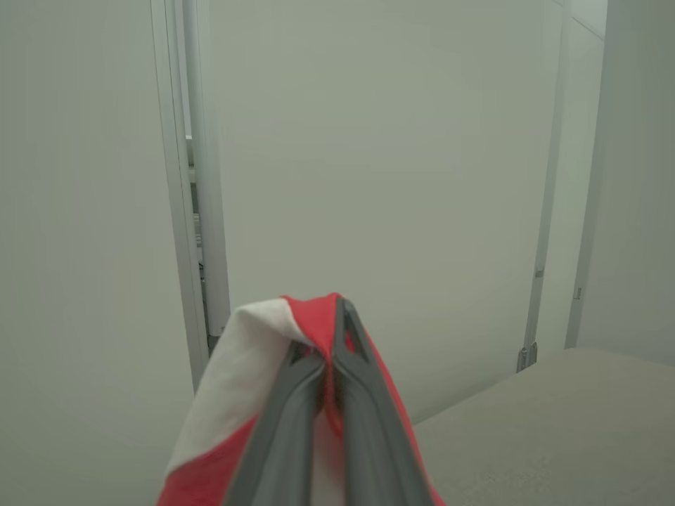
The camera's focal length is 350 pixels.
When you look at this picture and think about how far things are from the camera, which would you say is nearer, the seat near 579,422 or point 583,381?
The seat near 579,422 and point 583,381 differ in depth, and the closer of them is the seat near 579,422.
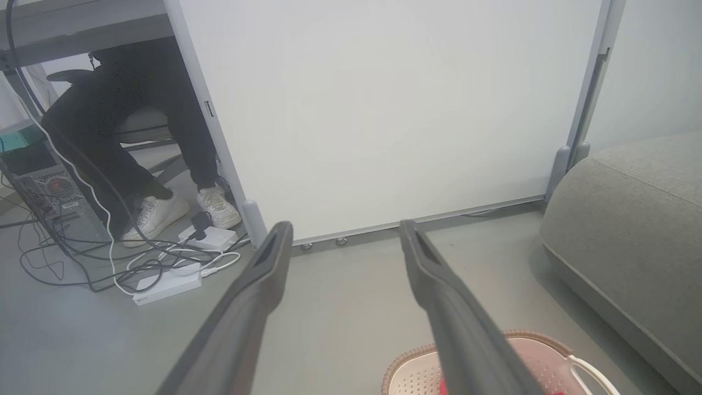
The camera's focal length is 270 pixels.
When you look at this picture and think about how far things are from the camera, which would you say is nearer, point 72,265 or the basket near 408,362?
Point 72,265 and the basket near 408,362 differ in depth, and the closer of them is the basket near 408,362.
